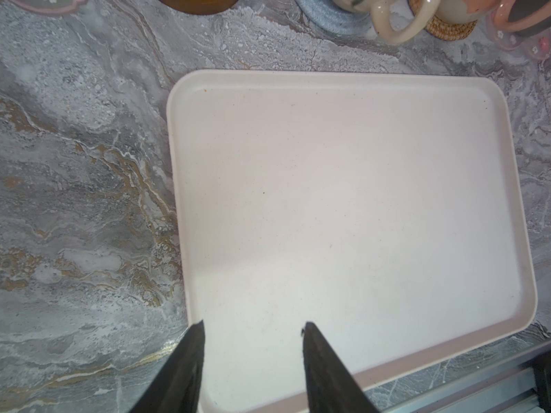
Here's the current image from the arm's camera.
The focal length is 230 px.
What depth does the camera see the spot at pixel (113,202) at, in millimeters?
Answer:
about 167 mm
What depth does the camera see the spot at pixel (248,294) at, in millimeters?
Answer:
about 196 mm
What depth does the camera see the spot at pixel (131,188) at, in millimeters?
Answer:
about 172 mm
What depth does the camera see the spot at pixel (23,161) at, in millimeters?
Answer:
about 148 mm
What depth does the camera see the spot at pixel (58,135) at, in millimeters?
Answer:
about 156 mm
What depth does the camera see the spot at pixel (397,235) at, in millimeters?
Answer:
about 251 mm
